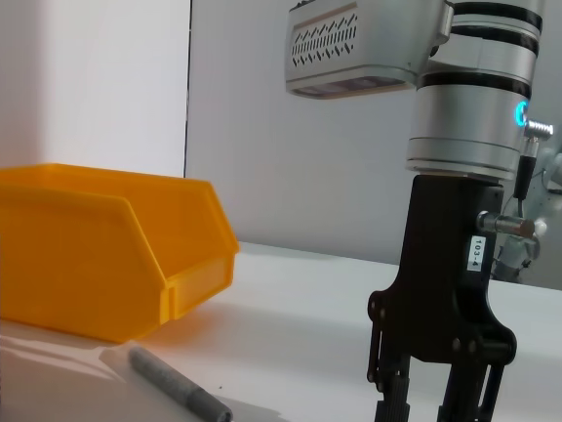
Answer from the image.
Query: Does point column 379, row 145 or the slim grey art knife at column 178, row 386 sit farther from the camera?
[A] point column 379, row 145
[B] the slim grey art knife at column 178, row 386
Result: A
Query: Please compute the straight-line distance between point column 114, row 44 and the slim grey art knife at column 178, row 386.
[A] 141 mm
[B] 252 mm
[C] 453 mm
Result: C
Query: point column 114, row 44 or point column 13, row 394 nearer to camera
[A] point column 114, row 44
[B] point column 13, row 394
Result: B
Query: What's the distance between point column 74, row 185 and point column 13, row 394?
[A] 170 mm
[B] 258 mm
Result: B
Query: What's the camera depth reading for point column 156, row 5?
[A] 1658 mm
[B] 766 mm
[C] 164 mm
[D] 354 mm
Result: B
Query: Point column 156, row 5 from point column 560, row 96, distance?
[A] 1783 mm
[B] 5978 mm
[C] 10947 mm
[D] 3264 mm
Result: A
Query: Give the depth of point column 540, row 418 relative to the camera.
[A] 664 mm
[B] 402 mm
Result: B
